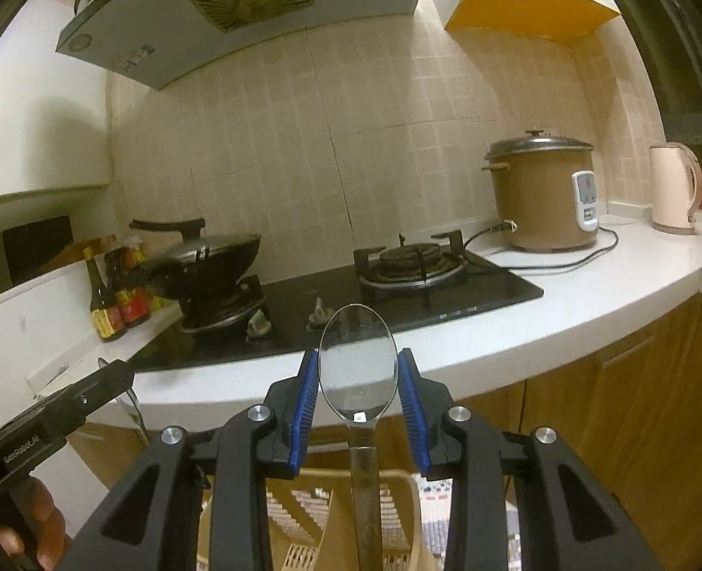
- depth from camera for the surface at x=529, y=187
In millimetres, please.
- 486 millimetres
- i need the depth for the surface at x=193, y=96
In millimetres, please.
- 706 millimetres
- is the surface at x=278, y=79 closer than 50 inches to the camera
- yes
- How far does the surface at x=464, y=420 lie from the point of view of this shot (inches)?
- 3 inches
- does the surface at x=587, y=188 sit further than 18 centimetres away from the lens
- yes
